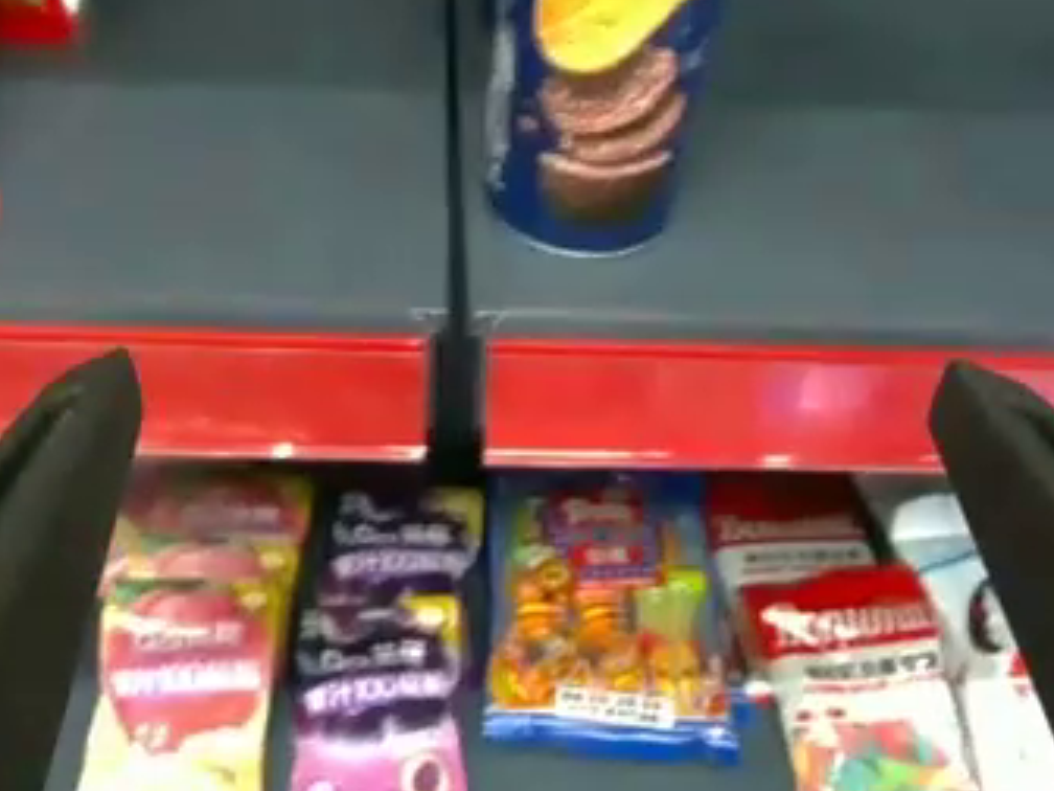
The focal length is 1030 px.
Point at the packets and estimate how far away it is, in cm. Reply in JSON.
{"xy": [403, 676], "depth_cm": 67.8}
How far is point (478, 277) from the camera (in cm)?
33.6
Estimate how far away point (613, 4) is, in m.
0.284
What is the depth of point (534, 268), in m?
0.338
